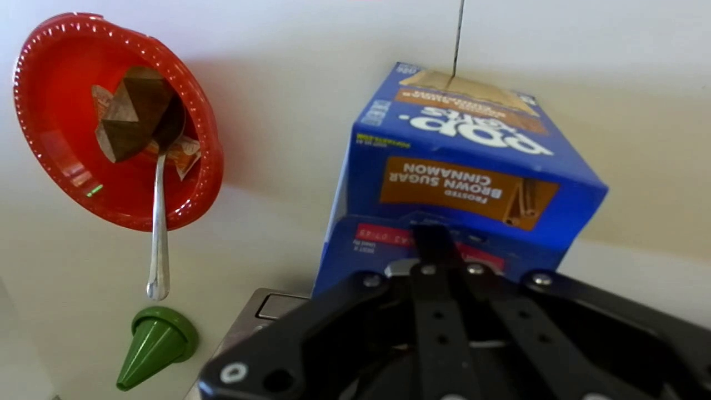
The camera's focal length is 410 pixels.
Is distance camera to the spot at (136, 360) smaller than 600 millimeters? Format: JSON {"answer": true}
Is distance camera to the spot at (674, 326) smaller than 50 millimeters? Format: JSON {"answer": false}
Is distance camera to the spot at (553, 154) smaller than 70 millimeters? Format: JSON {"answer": false}
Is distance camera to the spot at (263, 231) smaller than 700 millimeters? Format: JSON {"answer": true}
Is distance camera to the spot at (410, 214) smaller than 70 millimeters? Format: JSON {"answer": false}
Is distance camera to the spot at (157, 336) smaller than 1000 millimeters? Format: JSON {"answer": true}
